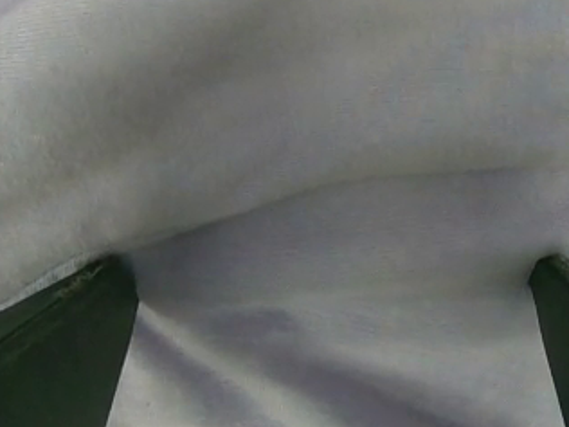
Quick one: depth of the surface at (433, 191)?
[1] 91 mm [2] 59 mm [3] 38 mm [4] 139 mm
4
Let me know the depth of the surface at (420, 242).
[1] 140 mm [2] 1399 mm [3] 649 mm [4] 301 mm
1
What depth does the camera see the surface at (195, 258) at?
[1] 148 mm [2] 46 mm [3] 83 mm [4] 266 mm
1
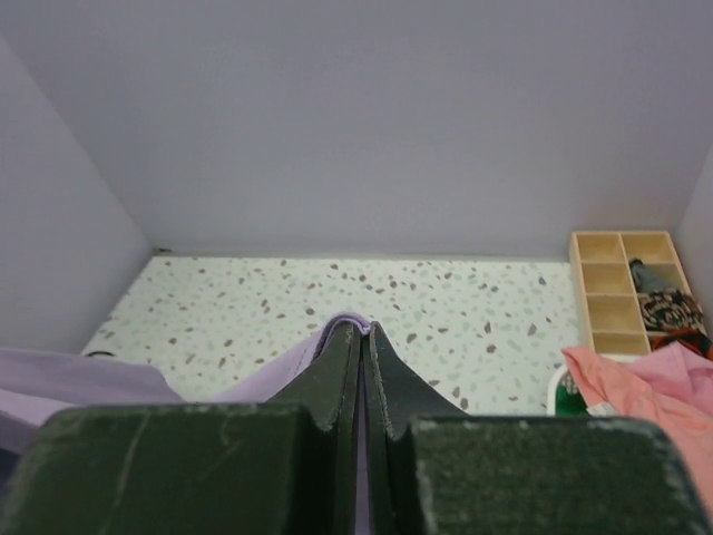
Quick one: depth of the surface at (261, 303)?
[1] 3878 mm [2] 930 mm [3] 7918 mm [4] 1899 mm
2
Let me know the depth of the surface at (597, 93).
[1] 364 mm [2] 642 mm
2
What depth does the camera see the surface at (470, 176) at?
[1] 792 mm [2] 465 mm
1
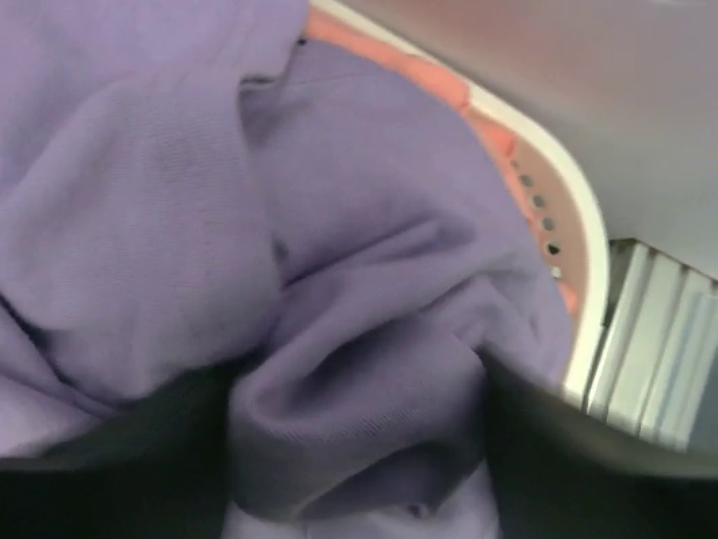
Quick one: depth of the surface at (194, 157)?
[1] 101 mm [2] 48 mm [3] 457 mm [4] 215 mm
1
Let me know the depth of the surface at (92, 488).
[1] 37 mm [2] 135 mm [3] 57 mm [4] 87 mm
3
What depth does the camera see the surface at (367, 524) at?
[1] 25 mm [2] 12 mm [3] 52 mm [4] 109 mm
4
